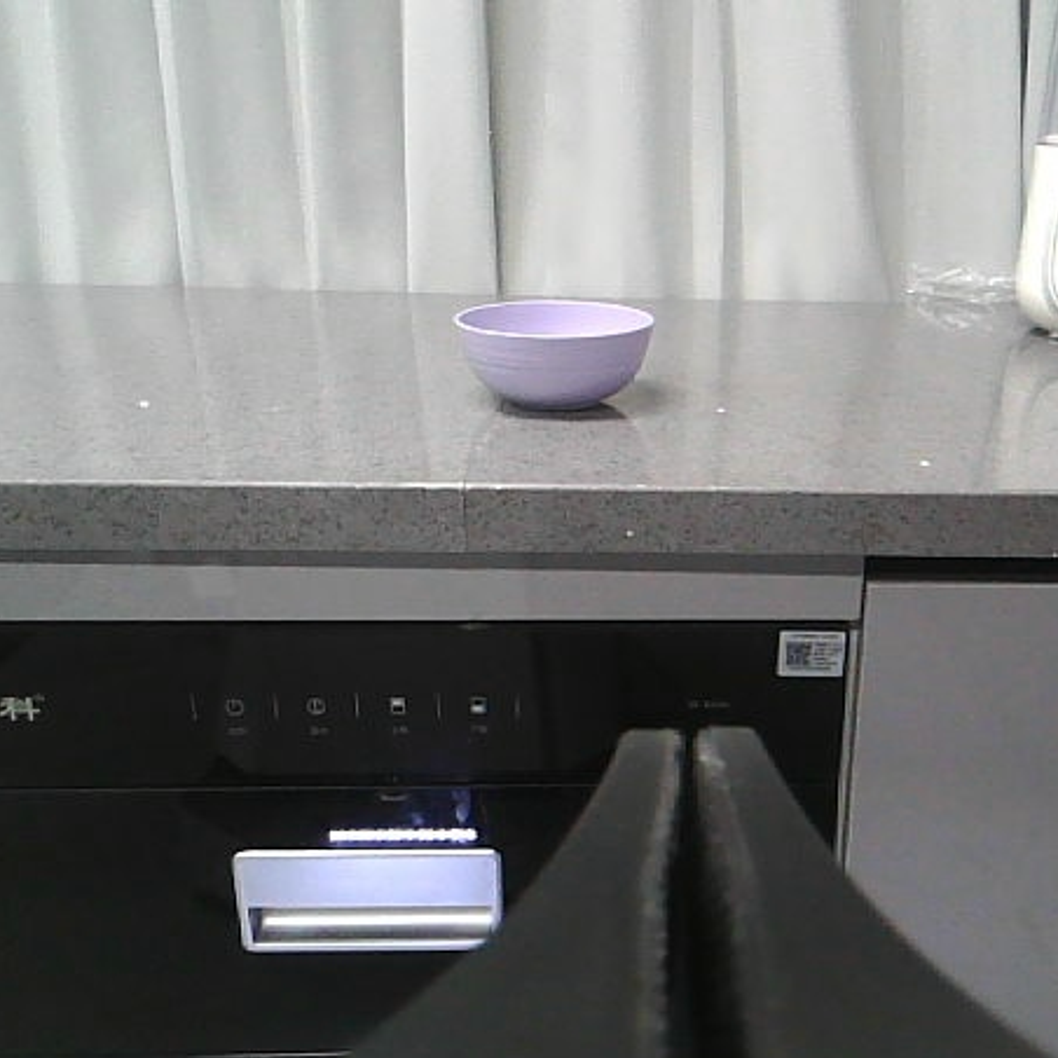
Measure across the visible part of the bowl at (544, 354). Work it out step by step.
True span ≈ 11.5 cm
Edge pixels: (466, 354), (644, 354)
Span in pixels = 644 - 466 = 178 px
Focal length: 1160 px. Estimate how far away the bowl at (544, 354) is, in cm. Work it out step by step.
Depth = focal length × true span / span in pixels = 1160 × 11.5 / 178 = 74.9 cm
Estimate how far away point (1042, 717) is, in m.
0.706
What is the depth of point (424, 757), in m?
0.704
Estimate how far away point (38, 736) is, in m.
0.687
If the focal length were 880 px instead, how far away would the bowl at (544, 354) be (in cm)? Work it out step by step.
Depth = focal length × true span / span in pixels = 880 × 11.5 / 178 = 56.9 cm
